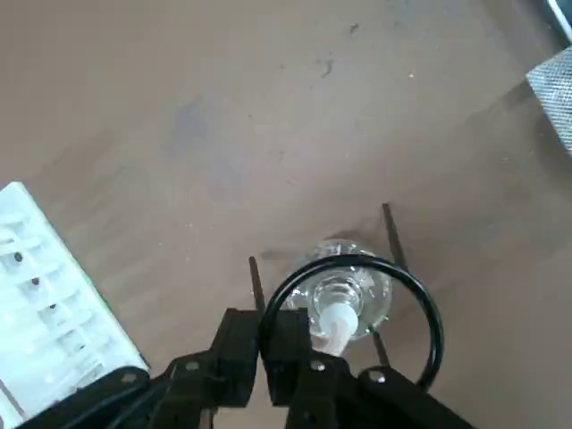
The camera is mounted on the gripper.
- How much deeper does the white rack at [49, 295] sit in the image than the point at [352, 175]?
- The white rack at [49, 295] is more remote from the camera than the point at [352, 175] by 48 mm.
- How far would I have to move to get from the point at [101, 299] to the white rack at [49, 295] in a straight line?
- The 3D distance between the point at [101, 299] and the white rack at [49, 295] comes to 51 mm.
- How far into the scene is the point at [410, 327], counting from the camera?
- From where the picture was taken, the point at [410, 327] is about 294 mm away.
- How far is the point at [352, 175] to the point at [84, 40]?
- Straight-line distance, the point at [352, 175] to the point at [84, 40]: 258 mm.
